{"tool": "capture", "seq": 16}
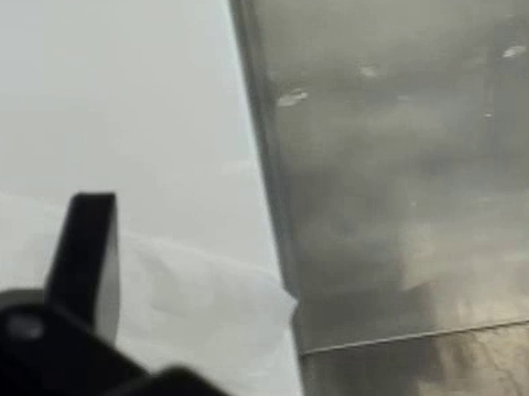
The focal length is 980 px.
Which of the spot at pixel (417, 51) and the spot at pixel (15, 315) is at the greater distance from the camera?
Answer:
The spot at pixel (417, 51)
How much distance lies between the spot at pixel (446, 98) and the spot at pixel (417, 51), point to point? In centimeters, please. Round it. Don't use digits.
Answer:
Four centimetres
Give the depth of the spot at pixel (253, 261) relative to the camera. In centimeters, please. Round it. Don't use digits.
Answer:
Fifty-seven centimetres
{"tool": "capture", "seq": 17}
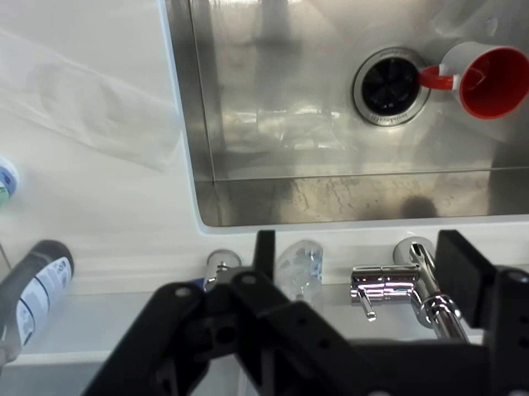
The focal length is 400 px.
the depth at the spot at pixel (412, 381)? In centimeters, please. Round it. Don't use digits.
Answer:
Eight centimetres
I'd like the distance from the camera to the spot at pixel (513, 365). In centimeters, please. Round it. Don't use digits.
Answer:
Eight centimetres
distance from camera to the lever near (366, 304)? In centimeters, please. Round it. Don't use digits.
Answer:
Forty-five centimetres
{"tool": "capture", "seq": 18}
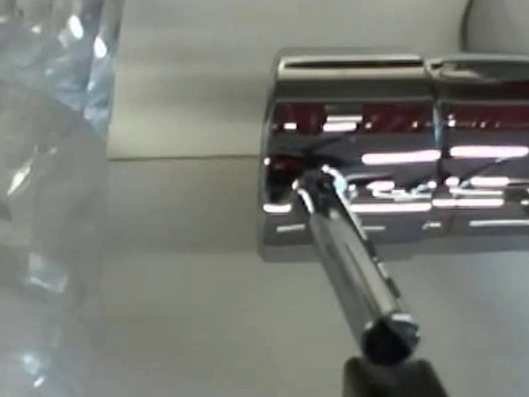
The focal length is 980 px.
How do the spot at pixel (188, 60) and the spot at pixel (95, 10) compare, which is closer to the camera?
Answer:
The spot at pixel (95, 10)
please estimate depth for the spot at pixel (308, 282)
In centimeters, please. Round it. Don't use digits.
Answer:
Twenty-seven centimetres
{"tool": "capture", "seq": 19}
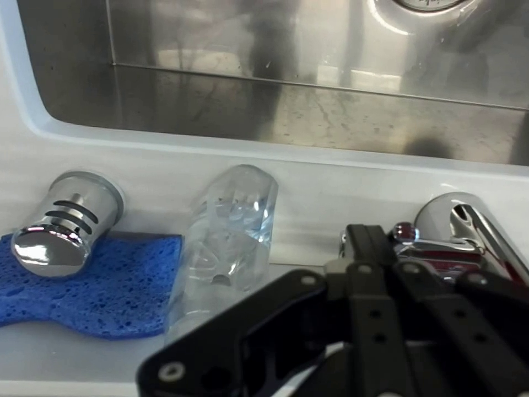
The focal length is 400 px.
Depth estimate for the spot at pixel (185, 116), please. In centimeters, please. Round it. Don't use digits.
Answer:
Thirty-one centimetres
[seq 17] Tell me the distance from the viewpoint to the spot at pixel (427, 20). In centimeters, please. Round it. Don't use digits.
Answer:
Fifty-five centimetres
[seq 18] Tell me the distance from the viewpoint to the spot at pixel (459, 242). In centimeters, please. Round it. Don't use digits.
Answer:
Twenty-three centimetres
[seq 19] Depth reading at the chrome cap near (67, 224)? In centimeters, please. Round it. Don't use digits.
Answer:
Twenty-three centimetres
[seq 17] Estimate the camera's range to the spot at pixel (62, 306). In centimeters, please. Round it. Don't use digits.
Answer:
Fifty-six centimetres
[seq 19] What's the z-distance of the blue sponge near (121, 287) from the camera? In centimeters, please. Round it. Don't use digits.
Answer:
Twenty-five centimetres
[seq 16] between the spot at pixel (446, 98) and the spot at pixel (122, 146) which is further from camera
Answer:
The spot at pixel (446, 98)
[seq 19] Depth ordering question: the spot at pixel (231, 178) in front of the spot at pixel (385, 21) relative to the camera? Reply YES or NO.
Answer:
YES
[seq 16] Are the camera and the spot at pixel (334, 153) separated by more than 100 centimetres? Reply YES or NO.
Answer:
NO
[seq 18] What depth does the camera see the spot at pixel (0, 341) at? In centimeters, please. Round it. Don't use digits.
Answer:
Eighteen centimetres
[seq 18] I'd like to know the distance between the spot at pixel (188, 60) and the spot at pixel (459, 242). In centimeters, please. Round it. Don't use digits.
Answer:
Ten centimetres
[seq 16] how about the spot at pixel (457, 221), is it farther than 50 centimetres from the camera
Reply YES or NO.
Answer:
YES
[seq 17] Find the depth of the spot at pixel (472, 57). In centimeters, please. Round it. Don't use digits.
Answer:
Forty-eight centimetres
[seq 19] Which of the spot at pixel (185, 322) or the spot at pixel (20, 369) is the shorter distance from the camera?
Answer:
The spot at pixel (185, 322)
